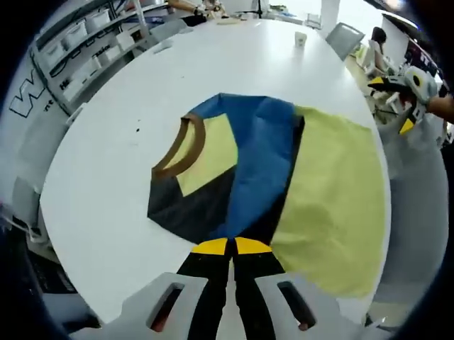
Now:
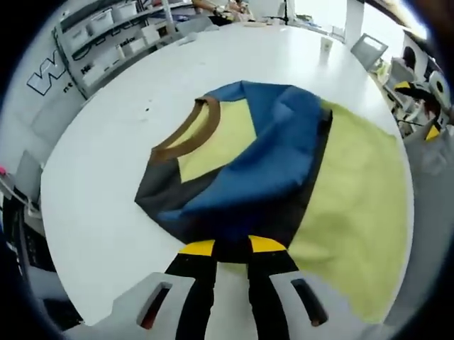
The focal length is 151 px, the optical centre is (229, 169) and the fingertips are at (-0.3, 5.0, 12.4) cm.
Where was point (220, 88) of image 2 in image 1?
[202, 104]
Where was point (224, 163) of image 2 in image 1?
[215, 176]
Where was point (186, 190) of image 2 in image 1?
[189, 202]
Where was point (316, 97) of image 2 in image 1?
[290, 104]
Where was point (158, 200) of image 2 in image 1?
[168, 214]
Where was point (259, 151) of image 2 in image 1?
[243, 163]
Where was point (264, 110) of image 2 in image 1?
[243, 123]
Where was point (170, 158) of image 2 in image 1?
[169, 176]
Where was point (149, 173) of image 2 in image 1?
[154, 191]
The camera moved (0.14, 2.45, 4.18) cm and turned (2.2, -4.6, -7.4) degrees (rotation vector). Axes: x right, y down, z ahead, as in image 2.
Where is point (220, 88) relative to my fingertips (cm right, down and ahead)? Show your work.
In image 1: (202, 104)
Lens distortion: too large to triangulate
Estimated depth ≈ 25.8 cm
Right of the camera ≈ -1.7 cm
Down from the camera ≈ -15.5 cm
From the fingertips = (right, down, depth) − fingertips = (-1.7, -15.5, 25.8) − (-0.3, 5.0, 12.4) = (-1.4, -20.5, 13.4) cm
Is that point where the fingertips would close? no
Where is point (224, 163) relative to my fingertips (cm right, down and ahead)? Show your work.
In image 1: (215, 176)
Lens distortion: small
Corrected for the turn = (215, 176) rotated by (-2.2, 4.6, 7.4) degrees = (226, 181)
Parallax in y = 181 − 163 = 18 px
Pixels from centre = 181 − 169 = 12 px
Depth = (focal length × move down − pixels from centre × move ahead) / parallax = (151 × 2.45 − 12 × 4.18) / 18 = (369.95 − 50.16) / 18 = 319.79 / 18 = 17.8 cm
Right of the camera = (x − centre x) × depth / focal length = (224 − 229) × 17.8 / 151 = -0.6 cm
Down from the camera = (y − centre y) × depth / focal length = (163 − 169) × 17.8 / 151 = -0.7 cm
From the fingertips = (right, down, depth) − fingertips = (-0.6, -0.7, 17.8) − (-0.3, 5.0, 12.4) = (-0.3, -5.7, 5.4) cm
Is that point where the fingertips would close? no
